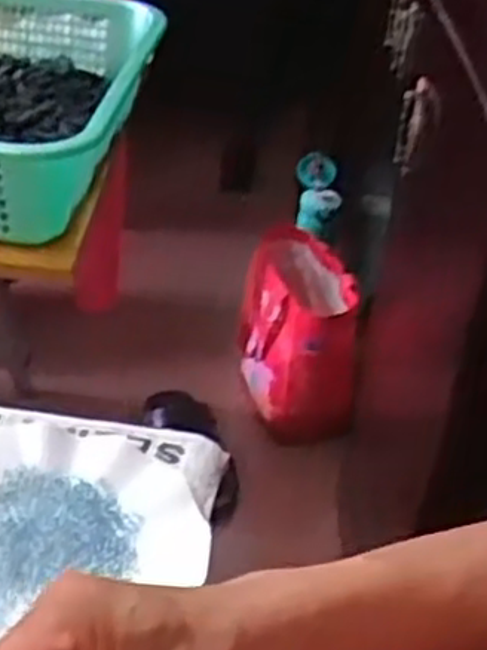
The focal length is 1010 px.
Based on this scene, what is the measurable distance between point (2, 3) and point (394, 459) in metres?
0.87

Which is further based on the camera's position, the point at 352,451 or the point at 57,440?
the point at 352,451

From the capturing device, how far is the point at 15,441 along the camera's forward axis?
23.81 inches

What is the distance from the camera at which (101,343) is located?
62.24 inches

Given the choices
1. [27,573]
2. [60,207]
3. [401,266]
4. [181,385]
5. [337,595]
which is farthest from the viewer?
[181,385]

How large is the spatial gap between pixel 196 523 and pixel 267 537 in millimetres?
894

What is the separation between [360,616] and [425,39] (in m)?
0.97

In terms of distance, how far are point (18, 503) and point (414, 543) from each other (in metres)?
0.24

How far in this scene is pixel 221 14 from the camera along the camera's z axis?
1.55m

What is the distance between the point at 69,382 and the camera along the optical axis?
5.241 feet

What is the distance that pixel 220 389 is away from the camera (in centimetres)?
168.6

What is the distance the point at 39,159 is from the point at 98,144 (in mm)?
59

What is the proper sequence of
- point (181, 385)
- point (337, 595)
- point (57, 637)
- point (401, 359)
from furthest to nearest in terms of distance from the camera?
1. point (181, 385)
2. point (401, 359)
3. point (337, 595)
4. point (57, 637)

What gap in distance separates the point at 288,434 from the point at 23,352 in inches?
16.55

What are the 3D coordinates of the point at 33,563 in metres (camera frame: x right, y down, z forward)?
(-0.113, 0.128, 0.531)

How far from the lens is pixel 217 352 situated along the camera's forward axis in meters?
1.66

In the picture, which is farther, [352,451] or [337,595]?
[352,451]

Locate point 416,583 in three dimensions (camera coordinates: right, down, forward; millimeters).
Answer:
(75, 113, 430)

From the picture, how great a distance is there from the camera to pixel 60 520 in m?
0.56

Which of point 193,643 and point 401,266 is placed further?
point 401,266

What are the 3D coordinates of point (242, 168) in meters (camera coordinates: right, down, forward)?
(-0.002, -0.288, 1.926)

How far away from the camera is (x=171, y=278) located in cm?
205.1

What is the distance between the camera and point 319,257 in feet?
4.83
